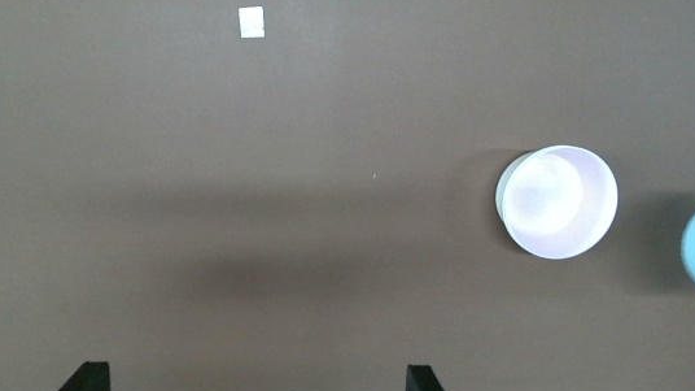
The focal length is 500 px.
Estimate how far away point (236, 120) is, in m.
0.533
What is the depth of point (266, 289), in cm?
56.6
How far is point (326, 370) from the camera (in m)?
0.585
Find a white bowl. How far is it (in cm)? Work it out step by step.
Pixel: (556, 195)
Edge pixels: (541, 150), (576, 255)
Size in pixels = sqrt((576 - 541)^2 + (255 - 150)^2) = 111 px
True size ≈ 11.9 cm
Distance = focal length * true size / size in pixels = 500 * 11.9 / 111 = 53.6 cm
